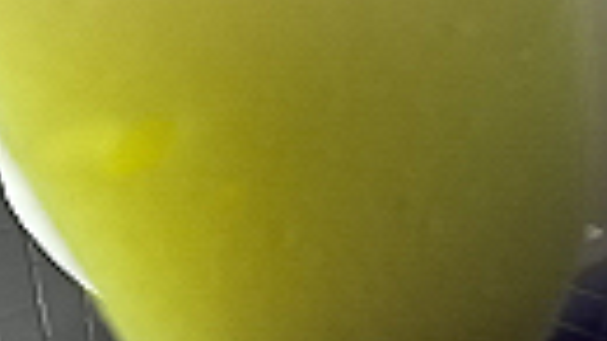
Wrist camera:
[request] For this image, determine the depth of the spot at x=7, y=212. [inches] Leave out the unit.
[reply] 25.4
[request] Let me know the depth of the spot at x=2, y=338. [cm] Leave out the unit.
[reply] 67.1
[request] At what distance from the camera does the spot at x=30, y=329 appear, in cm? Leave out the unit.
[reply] 70.9
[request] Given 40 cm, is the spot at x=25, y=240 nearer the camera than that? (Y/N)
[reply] N
